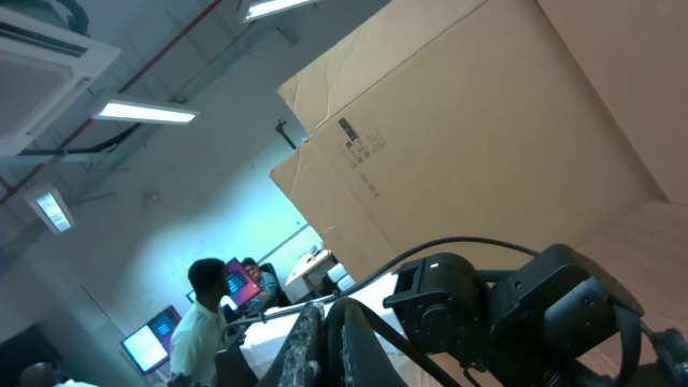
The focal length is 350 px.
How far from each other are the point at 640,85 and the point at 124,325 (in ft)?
15.17

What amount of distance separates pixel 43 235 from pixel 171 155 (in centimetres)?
169.8

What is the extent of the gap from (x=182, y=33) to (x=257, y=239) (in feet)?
7.03

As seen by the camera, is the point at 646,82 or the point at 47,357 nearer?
the point at 646,82

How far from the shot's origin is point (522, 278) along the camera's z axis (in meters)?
0.28

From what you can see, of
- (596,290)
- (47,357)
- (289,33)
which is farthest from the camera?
(47,357)

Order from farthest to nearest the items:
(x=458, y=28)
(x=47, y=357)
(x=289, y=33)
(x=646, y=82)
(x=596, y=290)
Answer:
(x=47, y=357)
(x=289, y=33)
(x=458, y=28)
(x=646, y=82)
(x=596, y=290)

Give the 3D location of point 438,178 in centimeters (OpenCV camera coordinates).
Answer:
(26.5, -3.5, 95.3)

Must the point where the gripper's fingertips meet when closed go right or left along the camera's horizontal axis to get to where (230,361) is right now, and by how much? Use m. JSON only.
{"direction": "left", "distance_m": 0.113}

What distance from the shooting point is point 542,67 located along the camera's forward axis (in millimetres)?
914

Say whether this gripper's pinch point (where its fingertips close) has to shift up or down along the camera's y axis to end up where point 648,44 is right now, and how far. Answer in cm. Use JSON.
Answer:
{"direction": "up", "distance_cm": 29.6}

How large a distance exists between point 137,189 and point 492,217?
382.3 centimetres

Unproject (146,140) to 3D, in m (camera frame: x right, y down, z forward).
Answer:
(-2.078, -0.550, 3.707)

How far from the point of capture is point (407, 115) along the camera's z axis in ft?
3.11

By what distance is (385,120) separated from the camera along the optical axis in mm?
951

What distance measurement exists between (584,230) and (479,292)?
82.4cm

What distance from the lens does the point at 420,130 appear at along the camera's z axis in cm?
94.9

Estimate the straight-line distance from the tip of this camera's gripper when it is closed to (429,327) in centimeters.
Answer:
20.9

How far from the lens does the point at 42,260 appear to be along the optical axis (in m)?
3.80

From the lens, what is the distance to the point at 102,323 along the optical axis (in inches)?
149.41

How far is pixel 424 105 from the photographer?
94.5cm

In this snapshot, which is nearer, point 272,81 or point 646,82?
point 646,82

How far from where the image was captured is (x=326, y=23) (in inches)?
139.47

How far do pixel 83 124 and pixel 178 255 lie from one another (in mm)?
1577

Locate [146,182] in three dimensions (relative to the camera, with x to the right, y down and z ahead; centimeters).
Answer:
(-209.1, -10.3, 373.2)

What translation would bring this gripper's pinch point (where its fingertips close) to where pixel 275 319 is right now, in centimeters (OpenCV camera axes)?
(-7.3, 10.9, 29.5)
